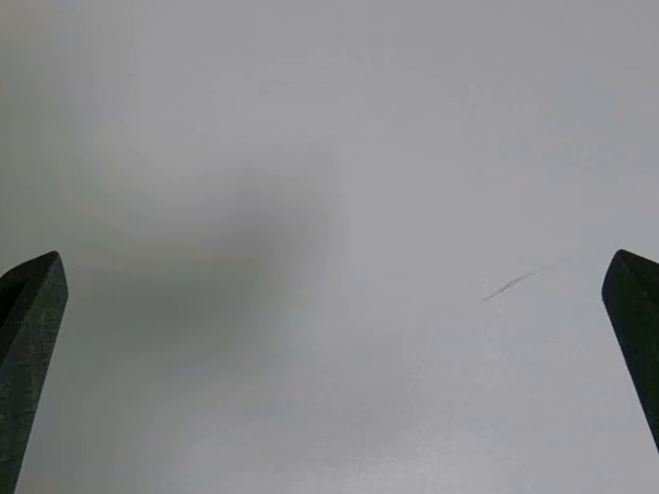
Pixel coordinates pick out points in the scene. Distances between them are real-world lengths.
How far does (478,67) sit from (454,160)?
0.038m

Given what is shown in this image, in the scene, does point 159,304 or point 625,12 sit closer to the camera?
point 159,304

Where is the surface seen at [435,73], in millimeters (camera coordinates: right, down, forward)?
(39, -65, 279)

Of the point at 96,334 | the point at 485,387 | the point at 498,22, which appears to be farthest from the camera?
the point at 498,22

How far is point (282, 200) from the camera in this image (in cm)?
26.0

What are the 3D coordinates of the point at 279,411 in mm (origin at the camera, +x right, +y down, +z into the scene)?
(-18, 59, 249)

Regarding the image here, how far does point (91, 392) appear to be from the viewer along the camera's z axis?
23.8cm

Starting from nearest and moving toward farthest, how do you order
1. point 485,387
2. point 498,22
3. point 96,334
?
point 96,334 → point 485,387 → point 498,22

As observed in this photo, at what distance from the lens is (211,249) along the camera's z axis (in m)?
0.253

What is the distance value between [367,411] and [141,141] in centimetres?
12.7

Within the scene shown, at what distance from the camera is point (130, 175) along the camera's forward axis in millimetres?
251

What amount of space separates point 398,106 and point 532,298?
88 mm

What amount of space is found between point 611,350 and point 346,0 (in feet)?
0.544

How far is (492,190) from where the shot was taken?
0.276 meters

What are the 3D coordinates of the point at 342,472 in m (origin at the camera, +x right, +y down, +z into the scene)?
(0.004, 0.081, 0.250)

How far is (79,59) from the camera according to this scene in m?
0.254

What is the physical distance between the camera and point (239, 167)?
0.851ft

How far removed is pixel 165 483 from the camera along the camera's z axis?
0.780ft

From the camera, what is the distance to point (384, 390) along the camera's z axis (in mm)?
257

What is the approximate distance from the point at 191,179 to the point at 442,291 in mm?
100

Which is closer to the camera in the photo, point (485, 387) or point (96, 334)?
point (96, 334)

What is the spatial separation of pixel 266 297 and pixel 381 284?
43 millimetres

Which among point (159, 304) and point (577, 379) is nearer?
point (159, 304)
